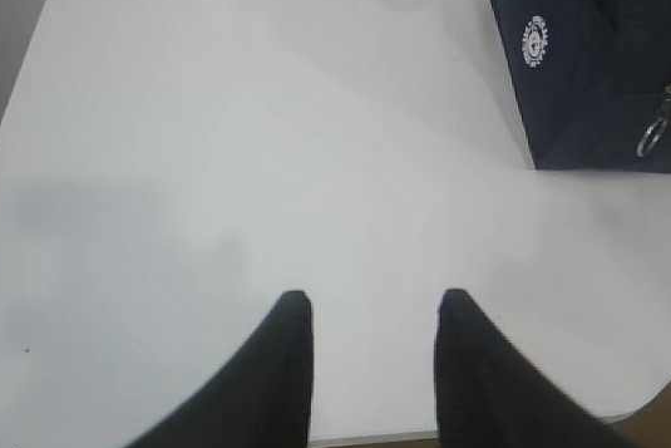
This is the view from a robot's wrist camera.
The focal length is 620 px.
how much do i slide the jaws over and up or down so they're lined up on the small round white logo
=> right 111 mm and up 13 mm
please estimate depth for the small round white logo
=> 415 mm
